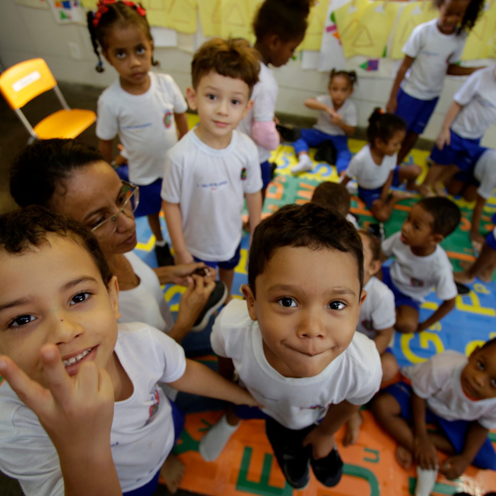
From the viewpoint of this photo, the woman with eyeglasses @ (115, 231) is 77.7 centimetres away.
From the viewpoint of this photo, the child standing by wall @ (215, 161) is 97.7 centimetres away.
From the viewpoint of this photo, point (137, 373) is 68.2 centimetres away.
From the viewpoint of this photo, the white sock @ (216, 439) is 99.4 centimetres away.
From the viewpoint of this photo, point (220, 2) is 192.8 centimetres away.
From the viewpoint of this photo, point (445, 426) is 102.7 centimetres away.
